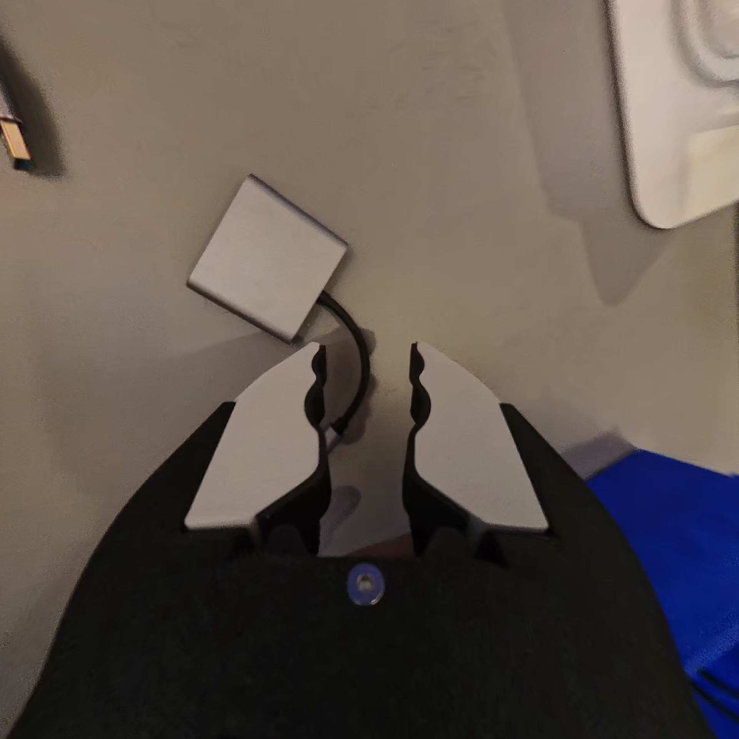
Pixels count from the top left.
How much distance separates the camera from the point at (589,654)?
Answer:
42 millimeters.
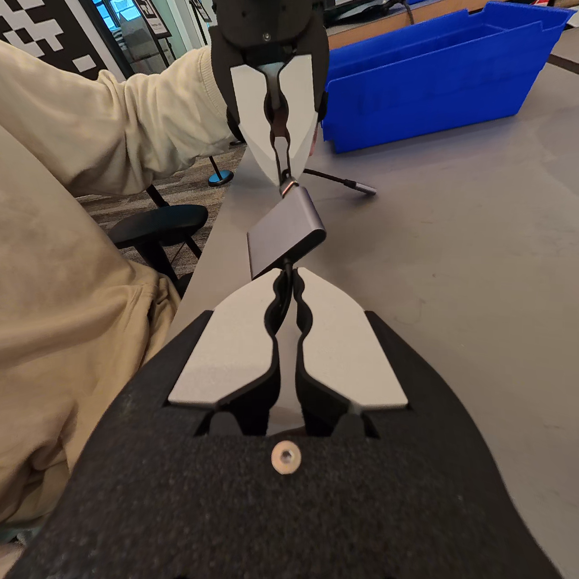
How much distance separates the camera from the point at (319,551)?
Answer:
38 millimeters.
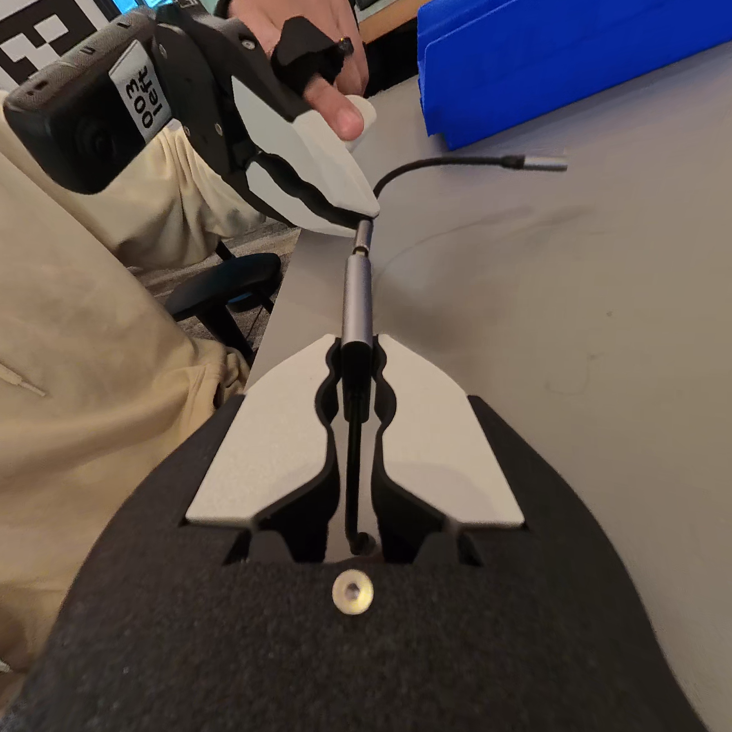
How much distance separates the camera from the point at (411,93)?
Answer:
558 millimeters.
